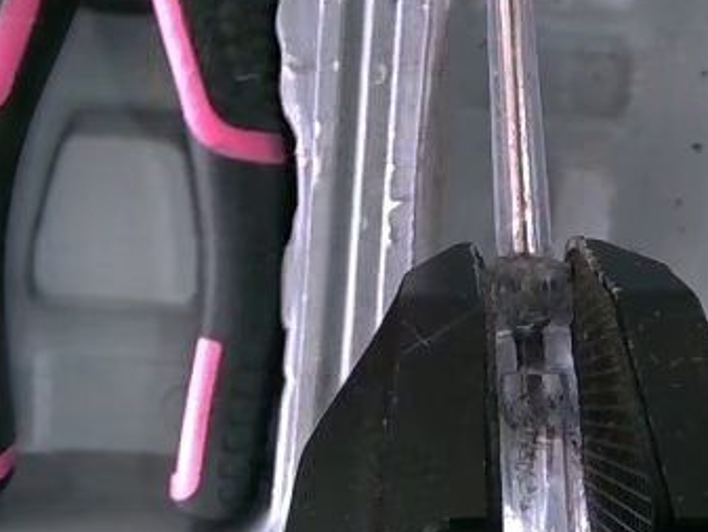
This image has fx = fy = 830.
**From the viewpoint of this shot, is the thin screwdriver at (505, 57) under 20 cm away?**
yes

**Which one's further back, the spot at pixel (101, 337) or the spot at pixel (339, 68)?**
the spot at pixel (101, 337)

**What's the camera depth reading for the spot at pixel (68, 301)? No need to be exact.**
13 cm

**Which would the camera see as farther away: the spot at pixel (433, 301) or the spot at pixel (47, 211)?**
the spot at pixel (47, 211)

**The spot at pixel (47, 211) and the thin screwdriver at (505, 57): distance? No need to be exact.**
7 cm

